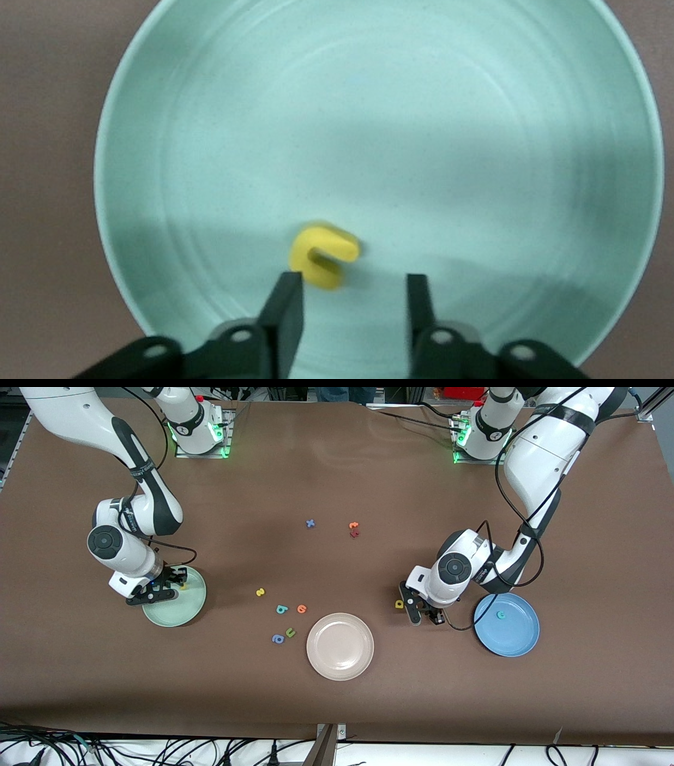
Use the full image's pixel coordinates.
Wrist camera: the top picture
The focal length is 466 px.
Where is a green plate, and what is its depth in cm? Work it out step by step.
Pixel: (480, 59)
Endpoints: (101, 232), (648, 81)
Size in pixels = √((648 - 101)² + (232 - 81)²) = 567 px
Physical size ≈ 19.4 cm
Depth = focal length · physical size / size in pixels = 466 · 19.4 / 567 = 15.9 cm
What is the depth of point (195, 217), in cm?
17.8
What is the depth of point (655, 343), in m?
0.205
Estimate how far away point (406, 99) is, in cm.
17.7
